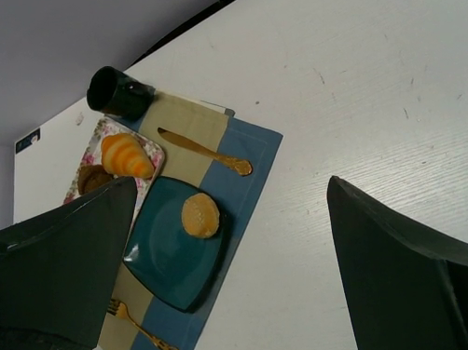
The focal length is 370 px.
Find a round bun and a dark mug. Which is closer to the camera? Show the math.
Round bun: pixel (199, 210), depth ≈ 54.2 cm
Dark mug: pixel (117, 94), depth ≈ 66.5 cm
Compare the depths: 54.2 < 66.5
Closer: round bun
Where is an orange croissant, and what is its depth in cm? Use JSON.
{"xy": [125, 158], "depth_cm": 67.0}
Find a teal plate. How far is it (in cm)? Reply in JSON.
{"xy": [174, 263], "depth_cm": 59.1}
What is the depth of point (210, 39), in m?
0.690
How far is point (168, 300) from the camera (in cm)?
57.8
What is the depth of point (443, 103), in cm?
45.7
